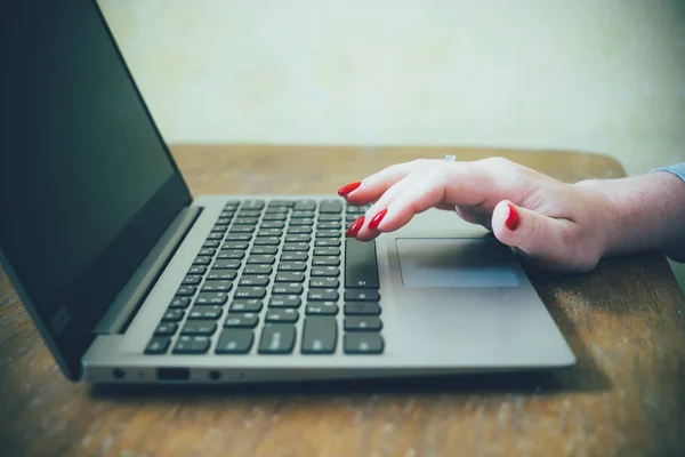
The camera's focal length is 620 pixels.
The real-world distance between the laptop keyboard located at (277, 286) and point (142, 323) is approximately 66 mm.
The camera sees the laptop hinge located at (146, 274) at a depth of 330 mm.
The distance from the camera to the laptop keyboard located at (277, 286) is 309 mm.
The distance between the lens and the key located at (361, 264) is 332 mm.
The distance between the lens and point (26, 53) is 300 mm.
Ranking the trackpad located at (454, 263) and point (0, 31) by depth, the farther comes out as the trackpad located at (454, 263).
